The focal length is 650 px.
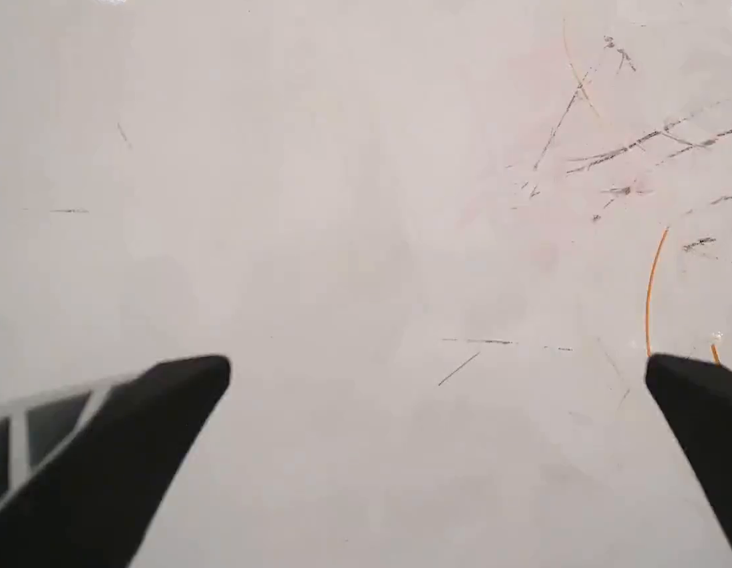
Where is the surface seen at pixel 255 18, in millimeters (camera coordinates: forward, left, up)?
(395, 72, 165)

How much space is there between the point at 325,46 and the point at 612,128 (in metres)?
0.183

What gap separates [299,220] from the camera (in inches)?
14.44

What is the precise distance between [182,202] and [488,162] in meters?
0.178

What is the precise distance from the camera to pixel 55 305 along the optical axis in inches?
14.43

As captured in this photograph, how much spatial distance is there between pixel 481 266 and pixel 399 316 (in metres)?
0.053

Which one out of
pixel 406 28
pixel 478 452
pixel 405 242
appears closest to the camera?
pixel 478 452

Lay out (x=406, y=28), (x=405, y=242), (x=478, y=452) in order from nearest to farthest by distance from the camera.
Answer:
(x=478, y=452) → (x=405, y=242) → (x=406, y=28)

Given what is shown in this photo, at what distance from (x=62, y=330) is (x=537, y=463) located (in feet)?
0.864

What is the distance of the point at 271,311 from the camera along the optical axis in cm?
35.7

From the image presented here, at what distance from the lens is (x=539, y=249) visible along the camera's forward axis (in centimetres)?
35.3

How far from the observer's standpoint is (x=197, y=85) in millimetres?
388

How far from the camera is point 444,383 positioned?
34.3cm

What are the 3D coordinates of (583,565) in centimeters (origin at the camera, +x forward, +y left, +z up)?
(31.9, -10.6, -14.2)

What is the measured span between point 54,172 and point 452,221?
23.6 cm

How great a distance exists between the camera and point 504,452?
13.12 inches

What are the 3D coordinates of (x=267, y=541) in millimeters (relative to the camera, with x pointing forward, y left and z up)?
(333, 49, -128)

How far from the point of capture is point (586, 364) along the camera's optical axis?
338mm

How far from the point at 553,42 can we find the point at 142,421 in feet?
1.188

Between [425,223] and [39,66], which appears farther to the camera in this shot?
[39,66]

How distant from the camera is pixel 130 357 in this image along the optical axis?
1.173ft

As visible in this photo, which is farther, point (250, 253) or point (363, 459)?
point (250, 253)
